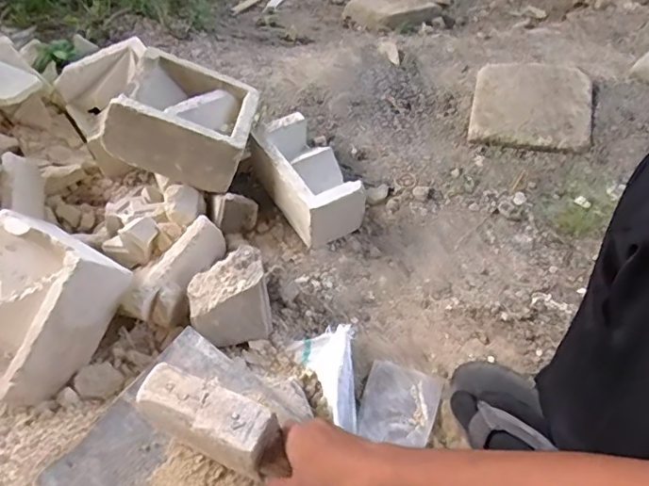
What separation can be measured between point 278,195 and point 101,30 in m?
0.648

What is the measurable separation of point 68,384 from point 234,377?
0.767ft

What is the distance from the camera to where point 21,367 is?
67.6 centimetres

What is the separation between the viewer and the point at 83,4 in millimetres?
1278

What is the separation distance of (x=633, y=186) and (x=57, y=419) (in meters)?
0.686

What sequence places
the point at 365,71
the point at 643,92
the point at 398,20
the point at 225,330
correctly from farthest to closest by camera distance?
the point at 398,20, the point at 365,71, the point at 643,92, the point at 225,330

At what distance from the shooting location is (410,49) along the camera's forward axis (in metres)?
1.224

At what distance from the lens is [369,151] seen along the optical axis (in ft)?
3.268

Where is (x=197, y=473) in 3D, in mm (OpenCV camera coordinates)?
(-141, 256, 618)

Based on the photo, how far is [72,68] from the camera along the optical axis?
40.28 inches

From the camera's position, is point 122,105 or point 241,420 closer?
point 241,420

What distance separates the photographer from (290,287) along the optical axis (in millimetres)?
838

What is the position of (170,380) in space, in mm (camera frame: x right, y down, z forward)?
(-157, 139, 567)

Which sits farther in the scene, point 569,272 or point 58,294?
point 569,272

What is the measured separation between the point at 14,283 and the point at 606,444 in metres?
0.712

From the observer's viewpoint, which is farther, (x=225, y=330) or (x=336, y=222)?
(x=336, y=222)

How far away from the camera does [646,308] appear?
40.9 cm

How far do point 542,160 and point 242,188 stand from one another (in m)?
0.518

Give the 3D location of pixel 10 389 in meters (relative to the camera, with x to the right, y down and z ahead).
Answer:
(-0.385, 0.180, 0.685)

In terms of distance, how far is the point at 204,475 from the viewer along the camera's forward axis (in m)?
0.617

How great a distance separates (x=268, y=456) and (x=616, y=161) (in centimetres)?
73.9

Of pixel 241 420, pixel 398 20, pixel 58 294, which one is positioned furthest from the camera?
pixel 398 20

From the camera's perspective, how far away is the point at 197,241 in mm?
808
